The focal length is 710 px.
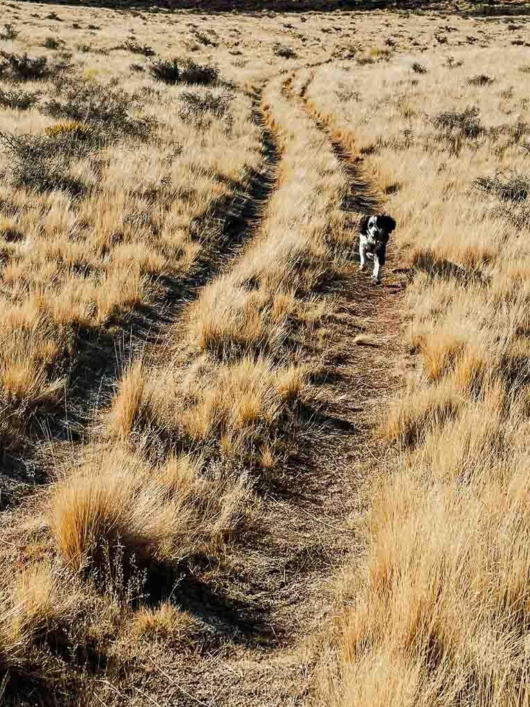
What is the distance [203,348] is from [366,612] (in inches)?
139

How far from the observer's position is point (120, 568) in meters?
3.58

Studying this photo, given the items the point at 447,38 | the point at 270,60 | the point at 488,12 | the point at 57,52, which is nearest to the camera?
the point at 57,52

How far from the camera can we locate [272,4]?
226 feet

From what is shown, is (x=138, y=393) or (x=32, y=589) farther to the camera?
(x=138, y=393)

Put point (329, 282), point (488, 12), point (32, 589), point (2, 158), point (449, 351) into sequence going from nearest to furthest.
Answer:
point (32, 589) → point (449, 351) → point (329, 282) → point (2, 158) → point (488, 12)

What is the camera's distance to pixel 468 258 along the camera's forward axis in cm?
913

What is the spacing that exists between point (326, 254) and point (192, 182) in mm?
3723

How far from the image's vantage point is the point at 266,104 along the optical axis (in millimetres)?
22118

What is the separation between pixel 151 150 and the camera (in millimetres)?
13618

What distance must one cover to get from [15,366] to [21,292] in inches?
69.6

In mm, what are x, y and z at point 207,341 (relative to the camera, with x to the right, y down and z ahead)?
(-527, -130, 6490)

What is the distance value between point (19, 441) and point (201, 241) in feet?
17.4

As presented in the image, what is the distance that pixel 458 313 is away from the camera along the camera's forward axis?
7.10m

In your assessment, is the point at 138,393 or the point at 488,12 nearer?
the point at 138,393

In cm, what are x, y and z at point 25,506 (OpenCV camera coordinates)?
(-138, 87, 421)

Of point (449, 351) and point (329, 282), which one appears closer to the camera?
point (449, 351)

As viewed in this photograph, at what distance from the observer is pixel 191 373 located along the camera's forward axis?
5721 mm

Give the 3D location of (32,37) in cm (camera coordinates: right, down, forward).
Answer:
(-1048, -1429, 3067)

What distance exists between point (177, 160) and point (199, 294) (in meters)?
6.07

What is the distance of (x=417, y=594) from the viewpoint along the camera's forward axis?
126 inches

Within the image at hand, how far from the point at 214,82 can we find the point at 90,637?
75.5 feet

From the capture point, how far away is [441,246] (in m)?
9.46
